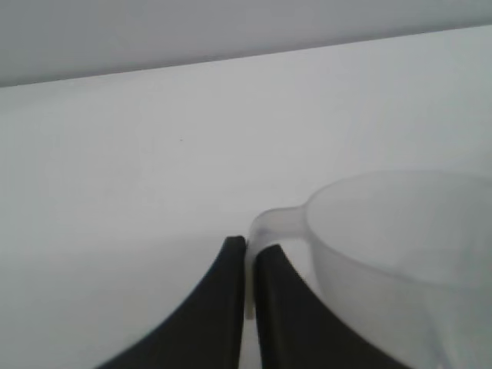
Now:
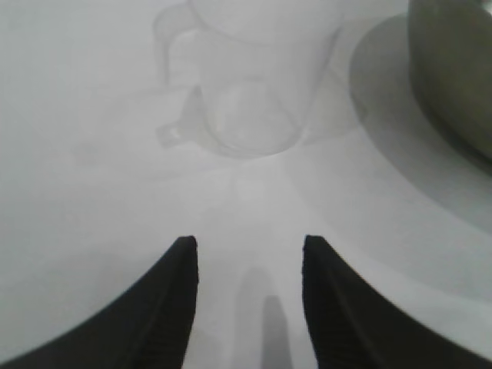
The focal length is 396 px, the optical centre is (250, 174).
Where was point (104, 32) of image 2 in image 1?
[195, 213]
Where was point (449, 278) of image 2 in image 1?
out of view
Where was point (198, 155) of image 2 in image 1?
out of view
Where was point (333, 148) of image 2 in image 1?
out of view
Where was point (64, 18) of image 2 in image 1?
[154, 190]
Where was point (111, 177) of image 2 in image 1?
out of view
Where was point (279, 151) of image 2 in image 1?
out of view
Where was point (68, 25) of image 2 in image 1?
[157, 201]
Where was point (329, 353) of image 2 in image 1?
on the gripper
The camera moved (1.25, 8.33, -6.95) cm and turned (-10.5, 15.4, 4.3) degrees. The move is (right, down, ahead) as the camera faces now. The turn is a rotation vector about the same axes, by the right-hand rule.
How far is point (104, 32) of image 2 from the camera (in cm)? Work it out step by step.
Same point in image 1: (195, 213)
Lens distortion: small
With the camera's turn undone = (195, 213) rotated by (10.5, -15.4, -4.3) degrees = (80, 149)
Disparity in y = 149 - 32 = 117 px
Pixels from centre = 149 - 174 = -25 px
Depth = (focal length * move down - pixels from centre * move ahead) / disparity = (396 * 8.33 - (-25) * (-6.95)) / 117 = (3298.68 - 173.75) / 117 = 3124.93 / 117 = 26.7 cm
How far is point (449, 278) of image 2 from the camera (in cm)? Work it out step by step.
Same point in image 1: out of view, so can't triangulate
Depth ~ 18.1 cm
